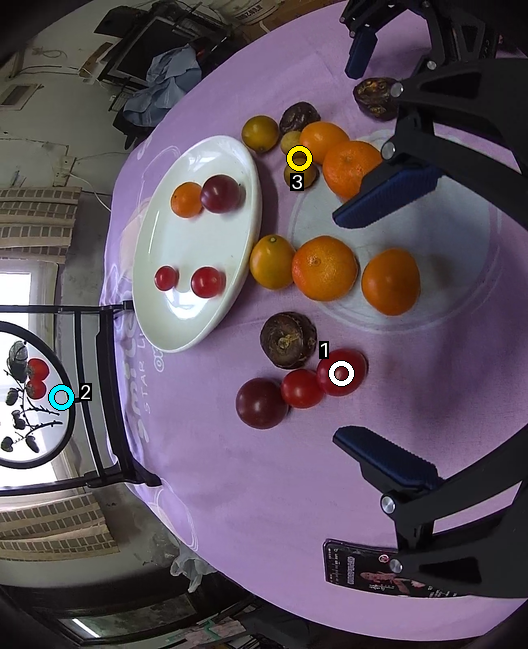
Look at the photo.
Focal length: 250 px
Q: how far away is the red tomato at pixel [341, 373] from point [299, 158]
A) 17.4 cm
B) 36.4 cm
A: A) 17.4 cm
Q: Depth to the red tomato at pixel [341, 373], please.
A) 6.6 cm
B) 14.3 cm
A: B) 14.3 cm
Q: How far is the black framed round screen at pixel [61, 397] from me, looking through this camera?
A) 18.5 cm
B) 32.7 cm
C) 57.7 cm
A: B) 32.7 cm
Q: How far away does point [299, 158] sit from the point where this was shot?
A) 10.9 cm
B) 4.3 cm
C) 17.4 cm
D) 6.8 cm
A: C) 17.4 cm
